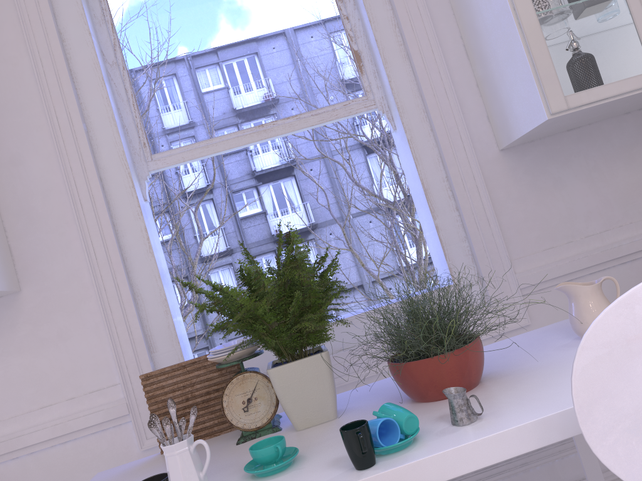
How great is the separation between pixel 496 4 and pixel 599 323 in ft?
4.35

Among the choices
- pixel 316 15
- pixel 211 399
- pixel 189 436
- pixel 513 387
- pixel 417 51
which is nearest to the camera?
pixel 189 436

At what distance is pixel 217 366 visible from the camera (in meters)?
1.53

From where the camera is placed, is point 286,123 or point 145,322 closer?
point 145,322

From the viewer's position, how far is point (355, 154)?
548cm

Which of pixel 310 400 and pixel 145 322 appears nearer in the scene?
pixel 310 400

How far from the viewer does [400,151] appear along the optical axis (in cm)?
224

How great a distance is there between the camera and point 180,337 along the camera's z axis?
2021mm

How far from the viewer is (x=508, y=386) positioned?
1247mm

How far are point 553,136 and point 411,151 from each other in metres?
0.54

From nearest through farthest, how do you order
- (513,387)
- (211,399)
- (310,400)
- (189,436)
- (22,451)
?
1. (189,436)
2. (513,387)
3. (310,400)
4. (211,399)
5. (22,451)

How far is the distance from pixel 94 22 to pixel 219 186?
3.21 m

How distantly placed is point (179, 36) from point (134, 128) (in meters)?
0.41

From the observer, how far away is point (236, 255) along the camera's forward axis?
5.31 m

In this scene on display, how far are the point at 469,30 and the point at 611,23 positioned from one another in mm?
484

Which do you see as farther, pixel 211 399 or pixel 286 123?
pixel 286 123

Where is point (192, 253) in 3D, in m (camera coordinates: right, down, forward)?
(-1.22, 0.13, 5.29)

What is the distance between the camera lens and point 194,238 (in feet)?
17.4

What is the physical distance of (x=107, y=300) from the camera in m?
1.94

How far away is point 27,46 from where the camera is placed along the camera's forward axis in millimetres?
1988

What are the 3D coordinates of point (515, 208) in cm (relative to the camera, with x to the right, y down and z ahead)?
(73, -12, 208)

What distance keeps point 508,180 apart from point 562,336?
0.72m

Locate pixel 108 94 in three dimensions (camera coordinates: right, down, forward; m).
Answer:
(-0.78, -0.54, 2.05)
